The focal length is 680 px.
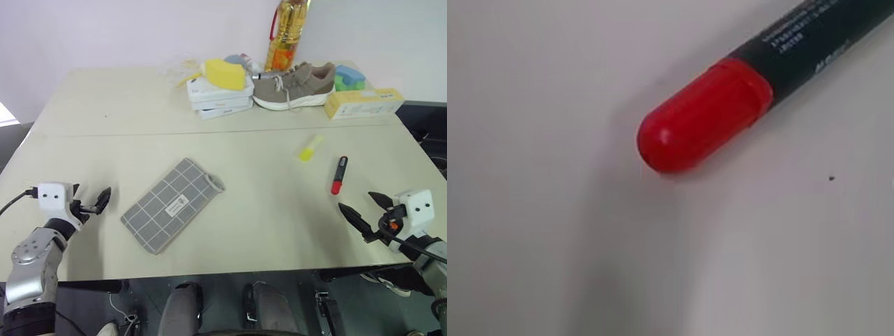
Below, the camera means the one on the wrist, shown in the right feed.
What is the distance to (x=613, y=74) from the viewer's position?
17.7 centimetres

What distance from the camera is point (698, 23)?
7.54 inches

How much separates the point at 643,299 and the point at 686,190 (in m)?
0.030

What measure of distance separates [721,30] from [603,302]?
8.9 centimetres

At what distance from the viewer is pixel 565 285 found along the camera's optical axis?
141 mm

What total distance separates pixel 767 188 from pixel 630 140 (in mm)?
35

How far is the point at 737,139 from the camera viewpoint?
17.1 centimetres

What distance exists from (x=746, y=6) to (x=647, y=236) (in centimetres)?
8.2

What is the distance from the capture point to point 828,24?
176mm

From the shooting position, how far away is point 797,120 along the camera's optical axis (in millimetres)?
177

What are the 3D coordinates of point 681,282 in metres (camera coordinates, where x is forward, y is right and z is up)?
(0.146, 0.002, -0.024)

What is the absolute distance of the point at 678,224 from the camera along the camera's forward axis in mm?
155

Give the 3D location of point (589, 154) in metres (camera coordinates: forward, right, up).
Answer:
(0.162, -0.020, 0.003)

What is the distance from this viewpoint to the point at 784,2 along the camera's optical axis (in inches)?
7.93

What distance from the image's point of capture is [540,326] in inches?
5.32

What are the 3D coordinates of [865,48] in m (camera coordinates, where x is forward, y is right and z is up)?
(0.195, 0.055, 0.034)
